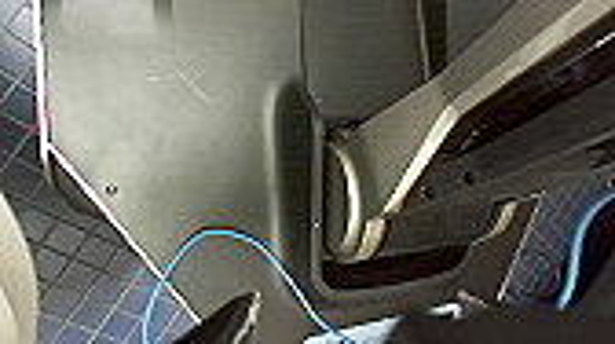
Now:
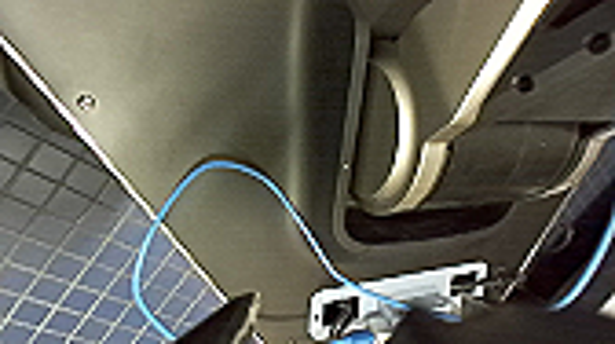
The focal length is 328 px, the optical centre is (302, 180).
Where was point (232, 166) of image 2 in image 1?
[224, 232]
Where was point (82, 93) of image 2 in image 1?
[109, 183]
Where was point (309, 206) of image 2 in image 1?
[291, 259]
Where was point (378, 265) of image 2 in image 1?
[355, 310]
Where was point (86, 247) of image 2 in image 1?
[94, 316]
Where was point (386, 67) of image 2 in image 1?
[338, 151]
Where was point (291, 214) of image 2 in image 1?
[276, 268]
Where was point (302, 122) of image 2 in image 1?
[279, 192]
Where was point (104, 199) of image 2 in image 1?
[111, 269]
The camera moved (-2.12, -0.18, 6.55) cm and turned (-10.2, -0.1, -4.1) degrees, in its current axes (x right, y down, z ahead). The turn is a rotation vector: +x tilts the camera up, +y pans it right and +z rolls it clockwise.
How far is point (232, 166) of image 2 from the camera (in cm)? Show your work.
Match in image 1: (224, 232)
Lens distortion: small
Without the rotation = (224, 232) rotated by (10.2, 0.1, 4.1) degrees = (224, 168)
Disparity in x = 224 - 232 = -8 px, too small to triangulate
Depth ≈ 25.3 cm
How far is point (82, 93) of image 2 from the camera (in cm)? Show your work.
Match in image 1: (109, 183)
Lens distortion: small
Without the rotation = (109, 183) rotated by (10.2, 0.1, 4.1) degrees = (109, 110)
Disparity in x = 109 - 82 = 27 px
Pixels from centre = 109 - 302 = -193 px
Depth = (focal length × move right - pixels from centre × move ahead) / disparity = (328 × (-2.12) - (-193) × 6.55) / 27 = (-695.36 - (-1264.15)) / 27 = 568.79 / 27 = 21.1 cm
